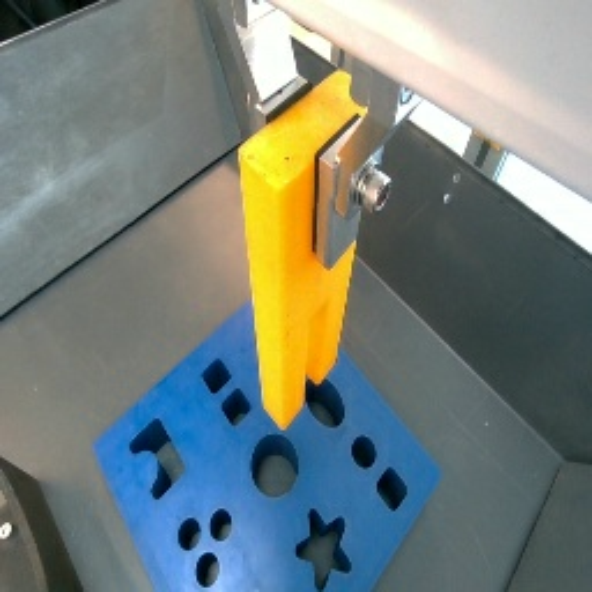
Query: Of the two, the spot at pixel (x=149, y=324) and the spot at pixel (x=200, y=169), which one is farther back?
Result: The spot at pixel (x=200, y=169).
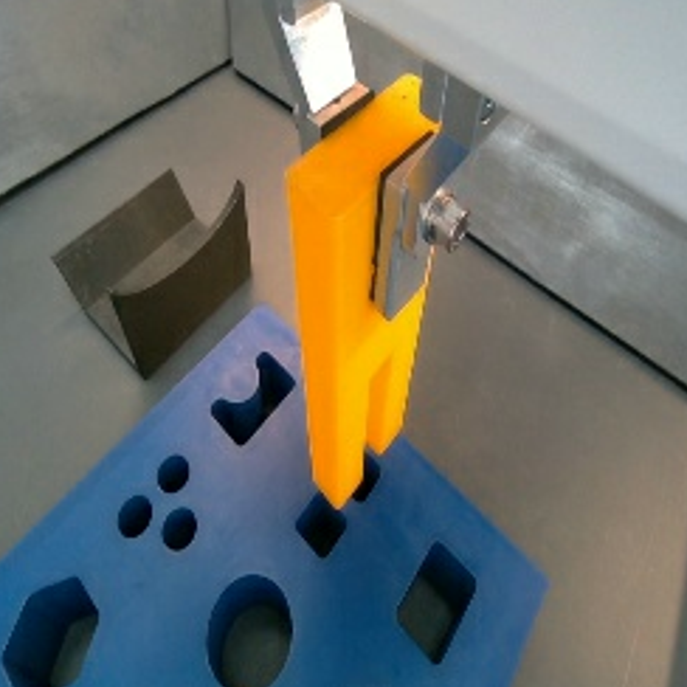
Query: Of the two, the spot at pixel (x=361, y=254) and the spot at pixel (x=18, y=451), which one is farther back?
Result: The spot at pixel (x=18, y=451).
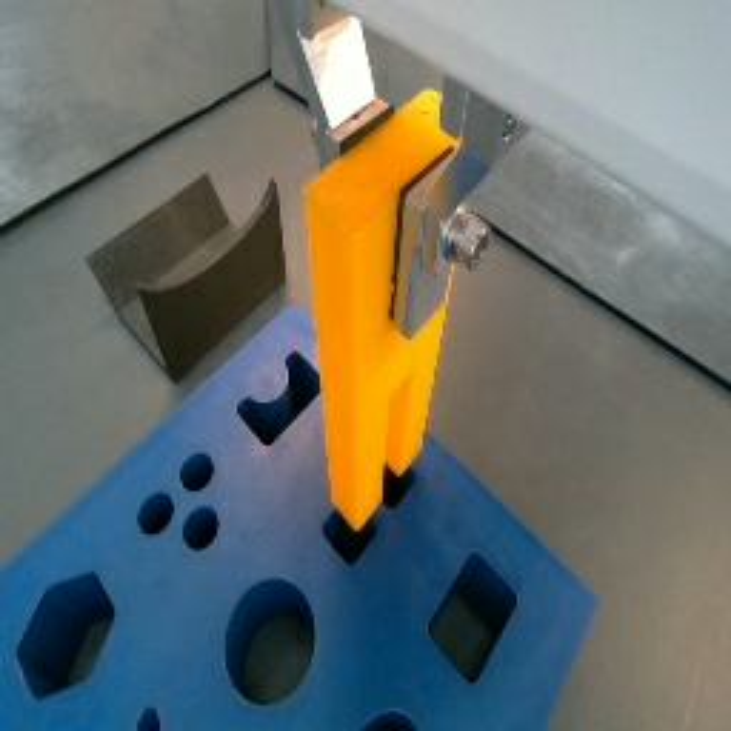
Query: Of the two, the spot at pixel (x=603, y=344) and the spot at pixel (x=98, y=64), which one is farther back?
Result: The spot at pixel (x=98, y=64).
